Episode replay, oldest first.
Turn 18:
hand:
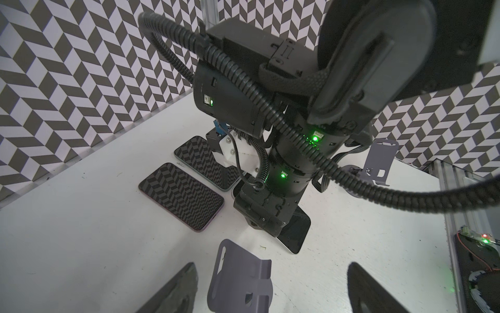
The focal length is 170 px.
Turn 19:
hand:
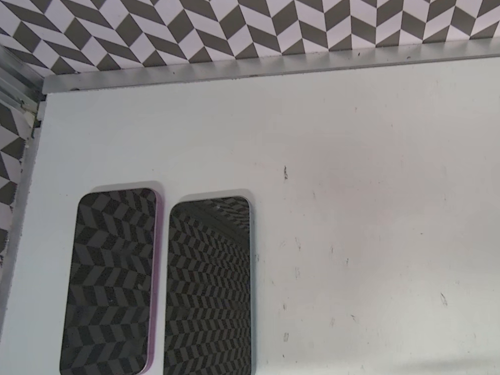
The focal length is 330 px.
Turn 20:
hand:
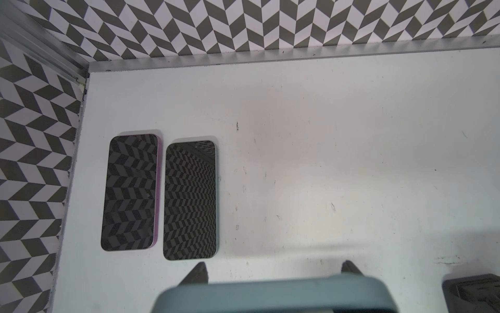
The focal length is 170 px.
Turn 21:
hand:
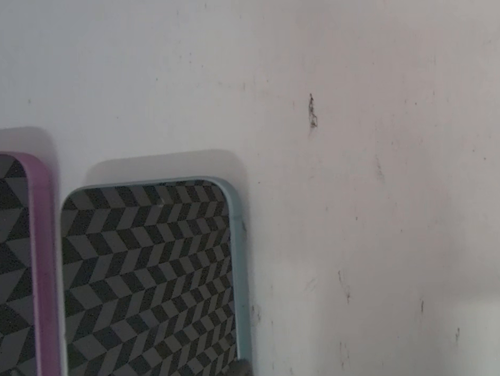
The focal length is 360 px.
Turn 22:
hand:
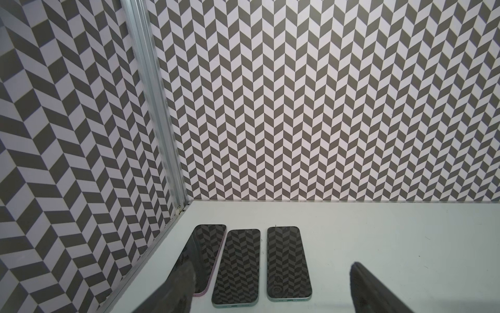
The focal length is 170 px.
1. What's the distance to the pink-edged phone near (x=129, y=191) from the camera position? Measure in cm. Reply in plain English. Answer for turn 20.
Close to 24 centimeters.
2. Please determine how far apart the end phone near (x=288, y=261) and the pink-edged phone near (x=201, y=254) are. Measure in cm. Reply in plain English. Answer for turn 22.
Roughly 16 centimeters in a straight line.
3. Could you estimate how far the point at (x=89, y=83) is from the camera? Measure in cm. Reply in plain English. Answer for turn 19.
Around 44 centimeters.
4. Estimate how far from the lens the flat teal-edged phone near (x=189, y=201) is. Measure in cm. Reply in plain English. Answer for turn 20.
Estimated at 24 centimeters.
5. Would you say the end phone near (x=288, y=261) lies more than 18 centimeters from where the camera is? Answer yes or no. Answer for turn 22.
Yes
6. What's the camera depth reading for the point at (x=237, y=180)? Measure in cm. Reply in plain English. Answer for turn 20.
Maybe 25 centimeters.
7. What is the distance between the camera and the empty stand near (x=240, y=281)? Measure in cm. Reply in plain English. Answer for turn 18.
Depth: 19 centimeters.
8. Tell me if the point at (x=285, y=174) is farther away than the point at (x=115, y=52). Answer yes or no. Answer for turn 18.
No
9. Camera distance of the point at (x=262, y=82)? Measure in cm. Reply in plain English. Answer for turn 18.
Its depth is about 11 centimeters.
